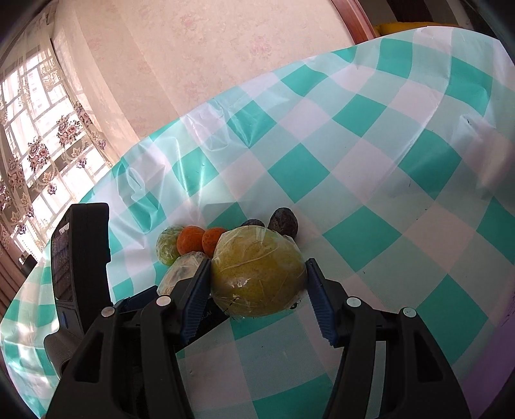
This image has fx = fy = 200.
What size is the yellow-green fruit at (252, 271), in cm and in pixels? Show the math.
Physical size ~ 5.3 cm
Opposite edges: (211, 271), (305, 271)
Size in pixels = 305 - 211 = 94 px
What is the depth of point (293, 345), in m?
0.12
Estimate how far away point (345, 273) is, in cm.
14.3
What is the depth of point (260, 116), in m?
0.27
